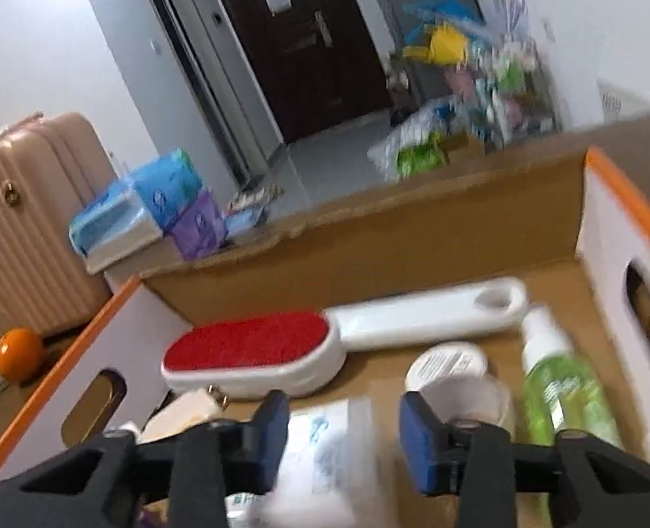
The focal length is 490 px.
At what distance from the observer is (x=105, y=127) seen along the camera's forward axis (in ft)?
8.366

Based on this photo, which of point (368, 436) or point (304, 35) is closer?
point (368, 436)

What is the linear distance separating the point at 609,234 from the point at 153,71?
3.110 meters

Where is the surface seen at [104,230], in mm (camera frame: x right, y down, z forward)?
(-213, -34, 439)

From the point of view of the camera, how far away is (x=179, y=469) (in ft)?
0.249

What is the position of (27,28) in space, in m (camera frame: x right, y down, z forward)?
(-1.792, -1.428, 2.278)

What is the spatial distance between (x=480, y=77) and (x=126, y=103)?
186.8cm

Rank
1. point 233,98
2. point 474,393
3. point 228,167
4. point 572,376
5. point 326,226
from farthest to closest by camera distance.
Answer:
point 233,98 → point 228,167 → point 326,226 → point 474,393 → point 572,376

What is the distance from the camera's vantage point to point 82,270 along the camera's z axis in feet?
1.536

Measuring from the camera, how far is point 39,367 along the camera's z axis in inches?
18.38

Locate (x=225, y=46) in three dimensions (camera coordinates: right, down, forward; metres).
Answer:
(-0.927, -2.002, 4.124)

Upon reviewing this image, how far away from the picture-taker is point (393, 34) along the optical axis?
262.9 centimetres

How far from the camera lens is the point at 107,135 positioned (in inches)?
101.30

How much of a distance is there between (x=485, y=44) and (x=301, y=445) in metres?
2.184

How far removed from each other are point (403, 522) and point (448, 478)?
0.104 metres

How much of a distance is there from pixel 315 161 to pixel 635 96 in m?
3.163

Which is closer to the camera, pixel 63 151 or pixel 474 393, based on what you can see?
pixel 474 393

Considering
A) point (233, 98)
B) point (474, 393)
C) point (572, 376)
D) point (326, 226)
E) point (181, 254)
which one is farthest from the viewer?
point (233, 98)

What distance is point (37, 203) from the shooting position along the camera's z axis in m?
0.434

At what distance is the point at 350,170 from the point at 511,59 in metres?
1.849

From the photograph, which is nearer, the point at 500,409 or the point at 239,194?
the point at 500,409

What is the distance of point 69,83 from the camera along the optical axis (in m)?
2.435

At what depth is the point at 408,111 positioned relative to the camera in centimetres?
392.5
